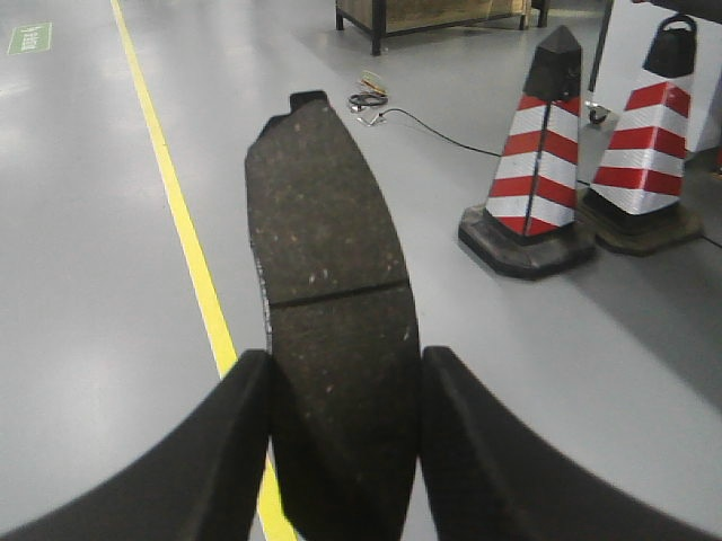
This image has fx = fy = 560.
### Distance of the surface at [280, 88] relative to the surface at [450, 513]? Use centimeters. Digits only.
300

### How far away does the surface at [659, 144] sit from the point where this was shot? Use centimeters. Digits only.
163

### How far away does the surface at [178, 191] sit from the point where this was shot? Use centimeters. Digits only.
212

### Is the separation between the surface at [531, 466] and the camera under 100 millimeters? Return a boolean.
True

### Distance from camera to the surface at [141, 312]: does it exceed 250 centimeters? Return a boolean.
False

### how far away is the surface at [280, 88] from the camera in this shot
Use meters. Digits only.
2.94

